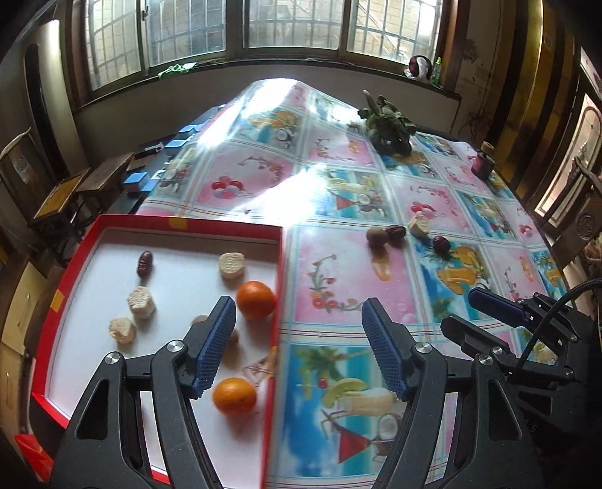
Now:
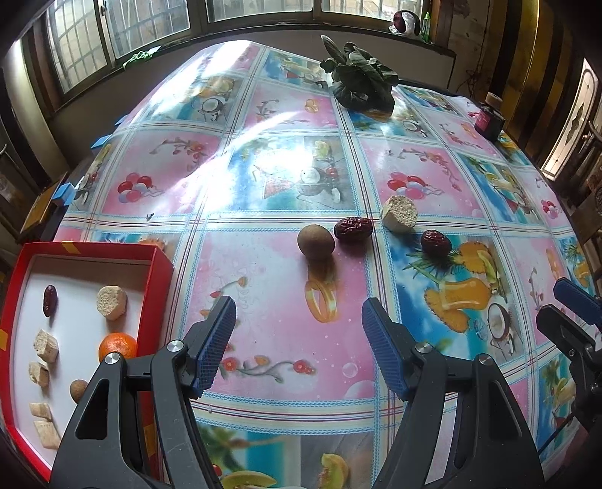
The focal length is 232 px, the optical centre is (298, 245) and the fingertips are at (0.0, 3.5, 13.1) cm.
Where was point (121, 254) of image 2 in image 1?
[240, 232]
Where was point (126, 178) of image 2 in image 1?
[219, 179]
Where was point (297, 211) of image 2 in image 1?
[359, 219]
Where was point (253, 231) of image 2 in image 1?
[334, 229]
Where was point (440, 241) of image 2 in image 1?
[444, 243]
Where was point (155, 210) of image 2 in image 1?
[251, 207]
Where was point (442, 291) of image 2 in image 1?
[446, 271]
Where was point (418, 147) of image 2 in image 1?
[429, 185]
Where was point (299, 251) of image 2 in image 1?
[366, 242]
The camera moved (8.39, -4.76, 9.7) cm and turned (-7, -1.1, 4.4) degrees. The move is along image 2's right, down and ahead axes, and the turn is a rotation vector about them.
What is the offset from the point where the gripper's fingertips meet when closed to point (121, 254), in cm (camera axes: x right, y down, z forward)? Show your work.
Same point in image 1: (240, 232)
Lens distortion: too large to triangulate
Estimated depth ~ 14.9 cm
Right of the camera ~ -14.4 cm
Down from the camera ~ 0.7 cm
Offset = (right, down, depth) - fingertips = (-14.4, 0.7, 14.9) - (0.0, 3.5, 13.1) = (-14.4, -2.8, 1.8) cm
Between the fingers? no
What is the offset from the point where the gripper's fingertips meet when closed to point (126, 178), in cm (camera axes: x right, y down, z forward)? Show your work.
Same point in image 1: (219, 179)
Lens distortion: too large to triangulate
Estimated depth ~ 20.9 cm
Right of the camera ~ -20.1 cm
Down from the camera ~ -7.9 cm
Offset = (right, down, depth) - fingertips = (-20.1, -7.9, 20.9) - (0.0, 3.5, 13.1) = (-20.1, -11.4, 7.8) cm
Between the fingers? no
